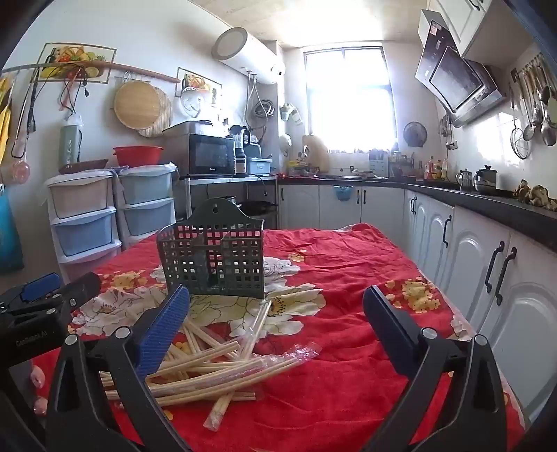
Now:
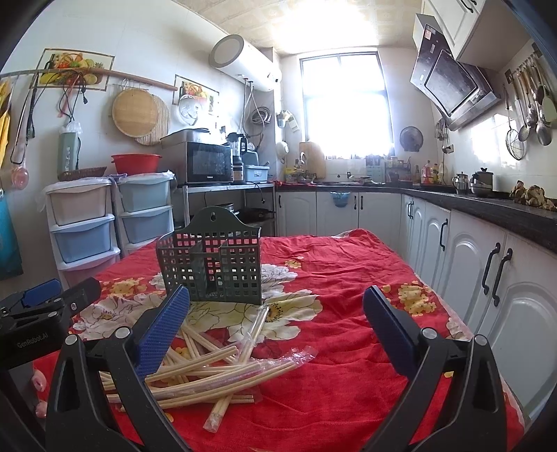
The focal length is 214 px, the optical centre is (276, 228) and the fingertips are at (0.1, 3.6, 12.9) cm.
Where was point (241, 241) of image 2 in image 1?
[244, 233]
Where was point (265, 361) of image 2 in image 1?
[267, 357]
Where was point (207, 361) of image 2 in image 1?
[208, 356]
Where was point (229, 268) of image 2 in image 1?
[232, 261]
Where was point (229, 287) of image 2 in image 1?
[231, 280]
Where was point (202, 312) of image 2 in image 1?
[204, 305]
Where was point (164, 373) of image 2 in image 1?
[164, 369]
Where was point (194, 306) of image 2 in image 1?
[195, 300]
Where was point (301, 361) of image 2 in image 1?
[304, 358]
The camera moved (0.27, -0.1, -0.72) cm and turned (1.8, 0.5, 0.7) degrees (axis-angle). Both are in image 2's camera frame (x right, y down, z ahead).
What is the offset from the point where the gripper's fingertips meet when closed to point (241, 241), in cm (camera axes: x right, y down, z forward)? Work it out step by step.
Match in image 1: (244, 233)
Lens distortion: small
With the camera's turn undone = (244, 233) rotated by (-1.8, -0.5, -0.7) degrees = (242, 240)
Disparity in x = 242 − 241 = 1 px, too small to triangulate
Depth ≈ 38.5 cm
Right of the camera = (x − centre x) × depth / focal length = (241 − 276) × 38.5 / 214 = -6.3 cm
Down from the camera = (y − centre y) × depth / focal length = (241 − 228) × 38.5 / 214 = 2.3 cm
Offset = (right, down, depth) − fingertips = (-6.3, 2.3, 38.5) − (0.1, 3.6, 12.9) = (-6.4, -1.3, 25.6) cm
Between the fingers? no
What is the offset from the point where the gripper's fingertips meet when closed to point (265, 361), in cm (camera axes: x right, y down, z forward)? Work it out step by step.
Match in image 1: (267, 357)
Lens distortion: too large to triangulate
Depth ≈ 18.9 cm
Right of the camera ≈ -1.1 cm
Down from the camera ≈ 13.5 cm
Offset = (right, down, depth) − fingertips = (-1.1, 13.5, 18.9) − (0.1, 3.6, 12.9) = (-1.2, 9.9, 6.0) cm
Between the fingers? no
